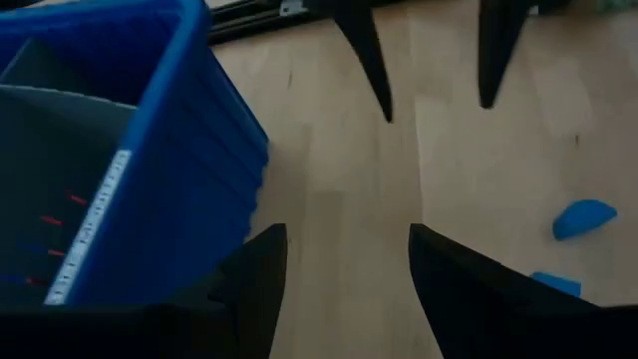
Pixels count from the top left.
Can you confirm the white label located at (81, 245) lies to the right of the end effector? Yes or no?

no

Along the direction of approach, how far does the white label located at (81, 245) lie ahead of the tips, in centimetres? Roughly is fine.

5

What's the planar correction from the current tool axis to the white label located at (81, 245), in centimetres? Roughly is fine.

14 to the left; 3 down

